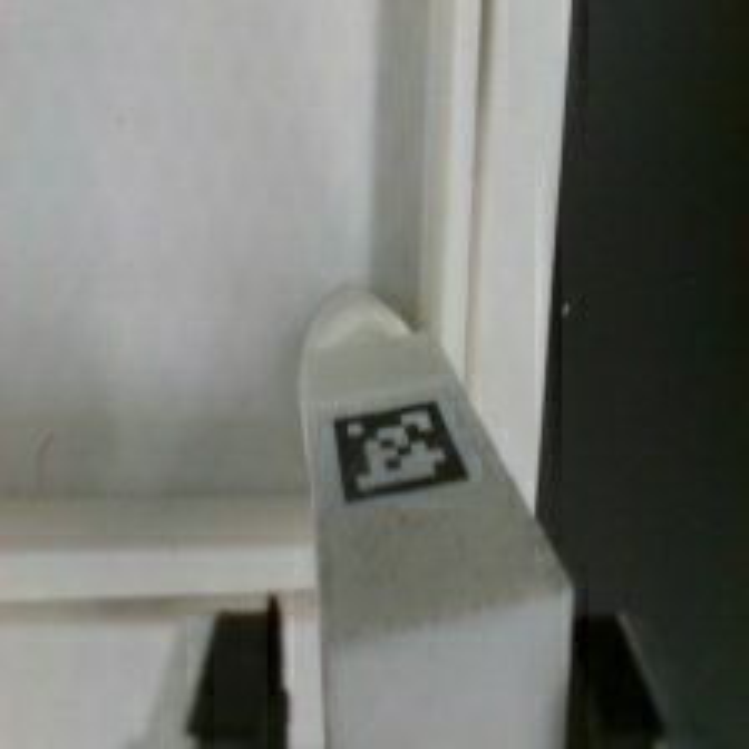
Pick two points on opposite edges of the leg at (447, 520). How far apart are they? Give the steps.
Actual size ≈ 3.1 cm
Opposite edges: (316, 530), (529, 514)
Apparent size = √((529 − 316)² + (530 − 514)²) = 214 px
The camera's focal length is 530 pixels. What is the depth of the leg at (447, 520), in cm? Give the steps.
Depth = focal length × actual size / apparent size = 530 × 3.1 / 214 = 7.7 cm
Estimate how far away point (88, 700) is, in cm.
12.4
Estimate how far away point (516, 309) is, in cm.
13.7
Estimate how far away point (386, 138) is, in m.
0.155
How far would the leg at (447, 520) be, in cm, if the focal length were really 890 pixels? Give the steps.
Depth = focal length × actual size / apparent size = 890 × 3.1 / 214 = 12.9 cm
